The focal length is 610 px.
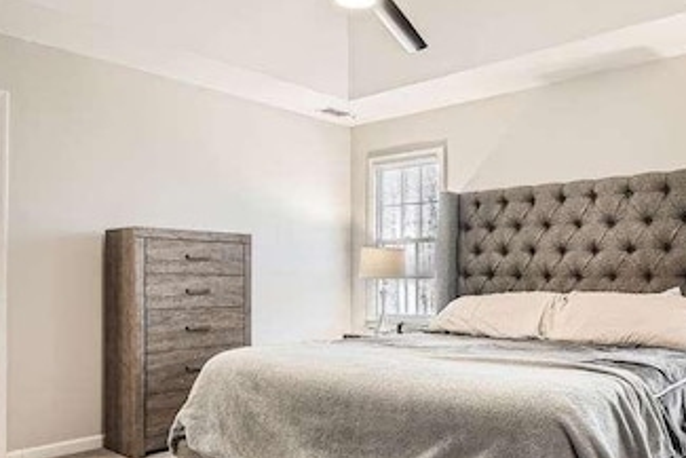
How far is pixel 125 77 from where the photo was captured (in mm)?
4108

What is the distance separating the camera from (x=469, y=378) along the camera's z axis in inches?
73.6

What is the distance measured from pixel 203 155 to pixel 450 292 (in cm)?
195

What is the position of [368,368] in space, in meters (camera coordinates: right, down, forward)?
(0.10, 0.50, 2.15)

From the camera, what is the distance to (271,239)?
15.6 ft

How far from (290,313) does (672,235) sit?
2.84 meters

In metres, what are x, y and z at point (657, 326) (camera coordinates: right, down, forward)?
(1.51, 0.47, 2.72)

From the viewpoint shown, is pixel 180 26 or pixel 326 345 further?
pixel 180 26

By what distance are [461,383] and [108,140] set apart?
297 cm

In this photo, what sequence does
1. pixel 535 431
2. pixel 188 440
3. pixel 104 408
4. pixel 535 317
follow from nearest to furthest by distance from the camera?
pixel 535 431
pixel 188 440
pixel 535 317
pixel 104 408

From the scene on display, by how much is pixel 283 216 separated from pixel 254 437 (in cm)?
263

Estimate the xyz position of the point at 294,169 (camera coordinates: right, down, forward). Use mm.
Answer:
(-349, -448, 4938)

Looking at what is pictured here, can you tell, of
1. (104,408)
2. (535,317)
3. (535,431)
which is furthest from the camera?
(104,408)

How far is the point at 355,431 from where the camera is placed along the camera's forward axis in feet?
6.58

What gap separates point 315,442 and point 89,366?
221 cm

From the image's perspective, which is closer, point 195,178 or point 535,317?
point 535,317

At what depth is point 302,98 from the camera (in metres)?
4.55

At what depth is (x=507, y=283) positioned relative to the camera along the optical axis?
3884 mm

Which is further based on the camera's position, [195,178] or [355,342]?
[195,178]

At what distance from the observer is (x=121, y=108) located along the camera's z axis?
407 centimetres

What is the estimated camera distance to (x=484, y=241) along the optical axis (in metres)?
4.08

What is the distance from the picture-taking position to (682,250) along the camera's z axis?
313 centimetres

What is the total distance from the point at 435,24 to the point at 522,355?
2281 mm
